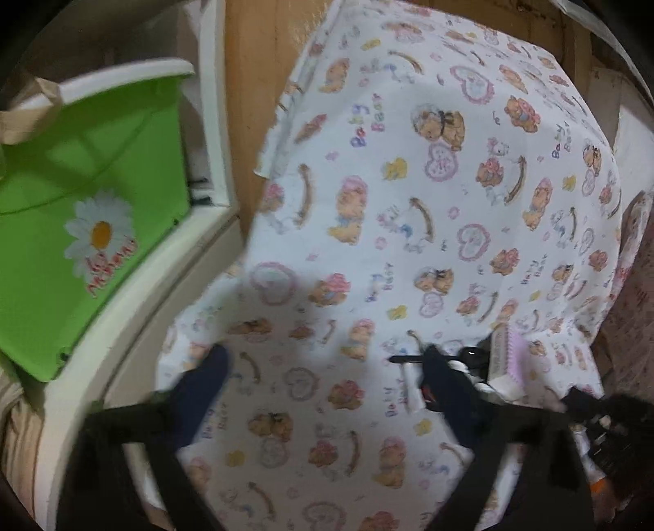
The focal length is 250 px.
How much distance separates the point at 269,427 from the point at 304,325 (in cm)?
9.7

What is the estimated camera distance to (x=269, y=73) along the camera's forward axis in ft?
1.255

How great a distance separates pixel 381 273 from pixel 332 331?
2.86 inches

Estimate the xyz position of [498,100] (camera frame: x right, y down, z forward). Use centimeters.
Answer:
(12.3, -12.4, 11.2)

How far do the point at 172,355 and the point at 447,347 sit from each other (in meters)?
0.293

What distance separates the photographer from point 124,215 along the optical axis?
23.7 centimetres

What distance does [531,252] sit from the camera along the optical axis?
0.175 metres

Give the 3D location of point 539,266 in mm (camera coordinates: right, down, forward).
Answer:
(215, -9, 182)

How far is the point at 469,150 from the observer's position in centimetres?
13.9

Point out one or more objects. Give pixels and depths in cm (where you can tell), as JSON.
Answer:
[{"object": "bear-print cloth", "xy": [409, 204], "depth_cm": 17.1}, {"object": "daisy", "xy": [81, 212]}, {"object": "purple packet", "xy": [506, 359], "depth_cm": 18.5}, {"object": "white shelf", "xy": [135, 302], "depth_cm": 24.9}, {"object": "wooden door", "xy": [261, 61]}]

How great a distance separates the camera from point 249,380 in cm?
21.7

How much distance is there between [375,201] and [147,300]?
0.288 m

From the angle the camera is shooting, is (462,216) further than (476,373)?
No

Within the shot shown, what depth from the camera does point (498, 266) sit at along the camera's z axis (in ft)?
0.621

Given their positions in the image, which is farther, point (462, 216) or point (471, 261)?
point (471, 261)

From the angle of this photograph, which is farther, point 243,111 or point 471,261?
point 243,111

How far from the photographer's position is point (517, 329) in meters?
0.232

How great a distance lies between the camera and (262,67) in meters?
0.373
